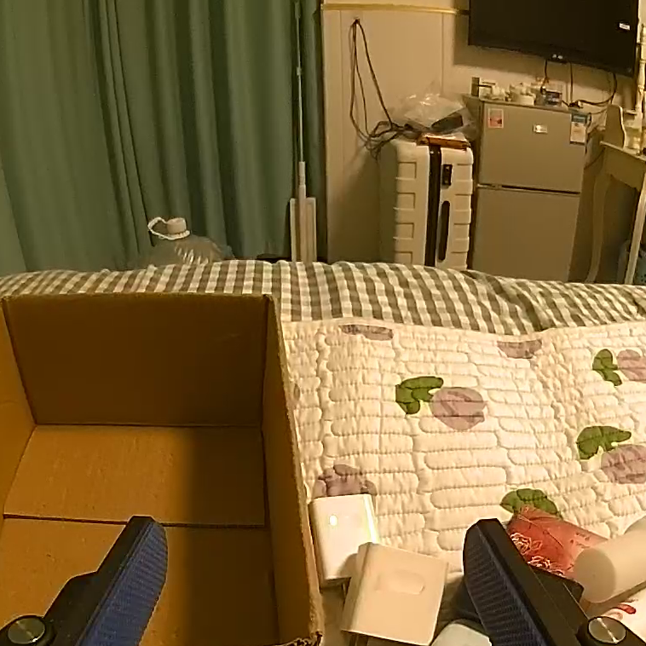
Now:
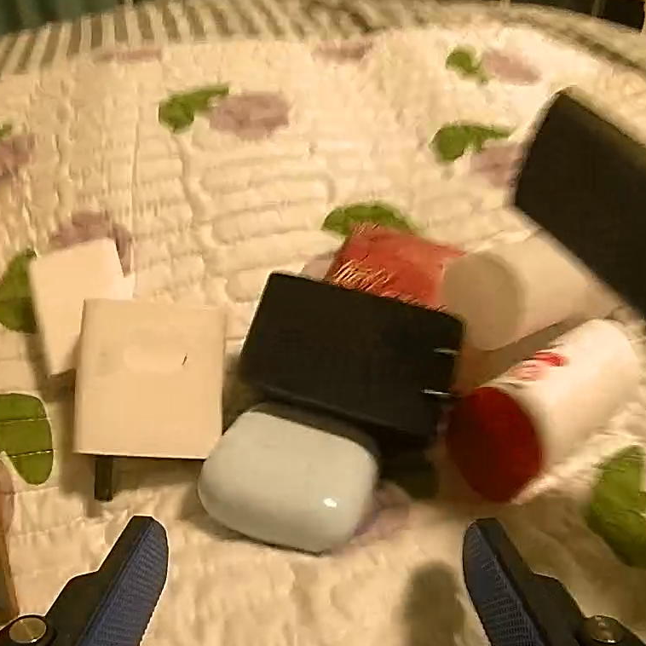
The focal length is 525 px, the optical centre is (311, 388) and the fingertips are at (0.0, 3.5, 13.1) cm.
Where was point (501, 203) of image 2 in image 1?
[616, 494]
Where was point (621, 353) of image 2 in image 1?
out of view
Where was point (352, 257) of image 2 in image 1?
[518, 530]
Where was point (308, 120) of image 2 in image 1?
[496, 414]
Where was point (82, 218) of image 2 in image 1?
[342, 469]
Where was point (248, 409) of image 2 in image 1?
[453, 621]
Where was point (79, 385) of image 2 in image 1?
[355, 592]
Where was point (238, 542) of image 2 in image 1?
out of view
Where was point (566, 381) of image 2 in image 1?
[635, 621]
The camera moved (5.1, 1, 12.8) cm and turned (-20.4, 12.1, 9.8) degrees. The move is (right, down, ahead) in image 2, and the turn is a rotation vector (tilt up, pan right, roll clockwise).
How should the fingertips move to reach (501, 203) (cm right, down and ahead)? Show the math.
Same point in image 1: (616, 494)
Lens distortion: too large to triangulate
Depth by eye ~ 23.2 cm
Right of the camera ~ 9.3 cm
Down from the camera ~ -9.0 cm
From the fingertips = (right, down, depth) - fingertips = (9.3, -9.0, 23.2) - (0.0, 3.5, 13.1) = (9.3, -12.5, 10.1) cm
Is that point where the fingertips would close? no
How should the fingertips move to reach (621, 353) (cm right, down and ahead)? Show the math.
Same point in image 1: out of view, so can't triangulate
Depth by eye ~ 16.4 cm
Right of the camera ~ 11.1 cm
Down from the camera ~ -1.2 cm
From the fingertips = (right, down, depth) - fingertips = (11.1, -1.2, 16.4) - (0.0, 3.5, 13.1) = (11.1, -4.7, 3.3) cm
Is that point where the fingertips would close? no
